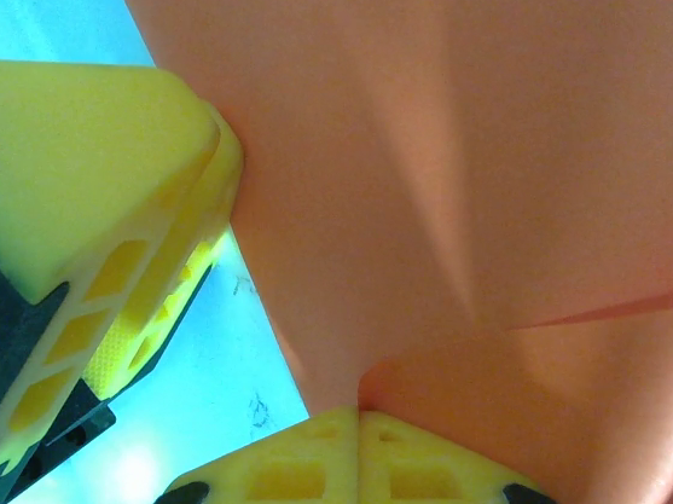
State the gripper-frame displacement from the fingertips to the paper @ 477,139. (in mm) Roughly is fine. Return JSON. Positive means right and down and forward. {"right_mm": 15, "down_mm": -60, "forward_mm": -10}
